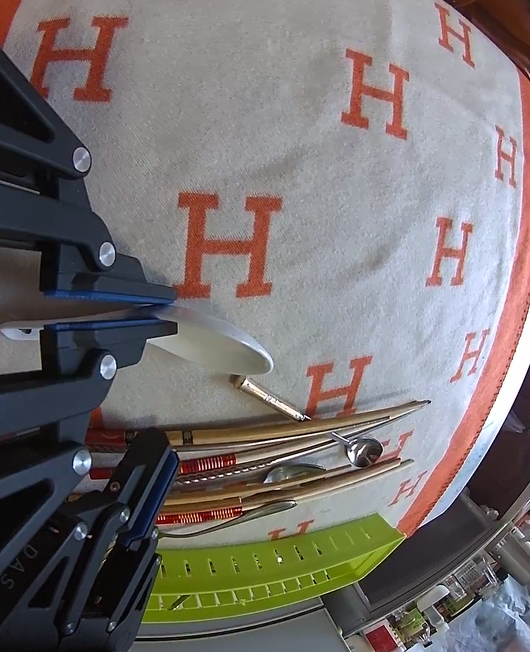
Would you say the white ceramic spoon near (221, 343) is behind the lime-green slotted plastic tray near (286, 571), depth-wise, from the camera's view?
Nope.

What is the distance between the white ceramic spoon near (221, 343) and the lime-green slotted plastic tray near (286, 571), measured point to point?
Straight-line distance, the white ceramic spoon near (221, 343) to the lime-green slotted plastic tray near (286, 571): 226 mm.

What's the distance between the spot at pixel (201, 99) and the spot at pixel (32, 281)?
As the crow flies, the spot at pixel (201, 99) to the spot at pixel (32, 281) is 105 mm.

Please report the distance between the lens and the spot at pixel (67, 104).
From where the picture was taken, the spot at pixel (67, 104) is about 81 mm away.

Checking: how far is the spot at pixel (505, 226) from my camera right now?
Relative to the camera, the spot at pixel (505, 226) sits at a depth of 190 mm.

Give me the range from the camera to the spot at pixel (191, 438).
From the lens, the spot at pixel (191, 438) is about 156 mm away.

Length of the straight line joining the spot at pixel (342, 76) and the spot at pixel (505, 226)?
From the spot at pixel (342, 76) to the spot at pixel (505, 226) it is 184 mm.

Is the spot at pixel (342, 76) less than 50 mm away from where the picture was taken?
Nope.

